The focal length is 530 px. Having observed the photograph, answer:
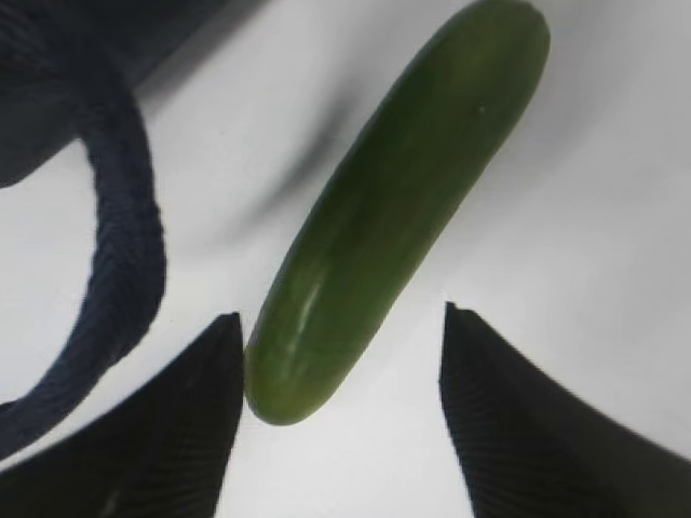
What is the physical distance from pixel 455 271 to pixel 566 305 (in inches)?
1.76

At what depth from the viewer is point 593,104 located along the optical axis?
0.197 metres

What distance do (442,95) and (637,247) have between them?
0.327 feet

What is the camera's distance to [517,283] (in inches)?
8.25

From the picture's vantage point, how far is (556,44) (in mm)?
196

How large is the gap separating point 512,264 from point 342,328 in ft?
0.244

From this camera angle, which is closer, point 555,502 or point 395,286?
point 555,502

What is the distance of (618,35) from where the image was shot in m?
0.194

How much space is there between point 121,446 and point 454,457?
0.180 meters

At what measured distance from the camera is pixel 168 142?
21.9 cm

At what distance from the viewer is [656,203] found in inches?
7.83

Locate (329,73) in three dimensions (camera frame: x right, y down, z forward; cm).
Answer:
(-0.7, -6.5, 20.8)

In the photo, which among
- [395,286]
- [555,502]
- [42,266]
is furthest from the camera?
[42,266]

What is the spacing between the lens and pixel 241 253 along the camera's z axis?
22.2 centimetres

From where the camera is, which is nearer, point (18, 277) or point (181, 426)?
point (181, 426)

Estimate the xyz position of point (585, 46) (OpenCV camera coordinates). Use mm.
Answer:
(87, -70, 195)

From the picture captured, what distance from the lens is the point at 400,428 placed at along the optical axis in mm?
223
